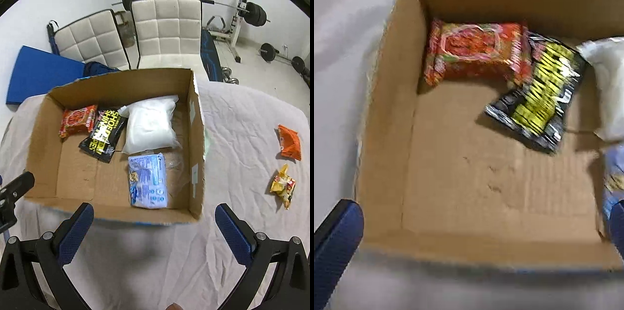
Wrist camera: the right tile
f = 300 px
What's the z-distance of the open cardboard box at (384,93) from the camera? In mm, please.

Relative to the camera, the open cardboard box at (384,93) sits at a depth of 234 mm.

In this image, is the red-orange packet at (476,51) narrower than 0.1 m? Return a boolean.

True

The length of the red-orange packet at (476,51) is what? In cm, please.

Along its longest axis, the red-orange packet at (476,51) measures 10.8 cm.

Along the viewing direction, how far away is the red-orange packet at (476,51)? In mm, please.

The red-orange packet at (476,51) has a depth from the camera of 305 mm.

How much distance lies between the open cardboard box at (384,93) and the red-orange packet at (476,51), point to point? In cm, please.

distance from the open cardboard box at (384,93) to the red-orange packet at (476,51) is roughly 11.1 cm

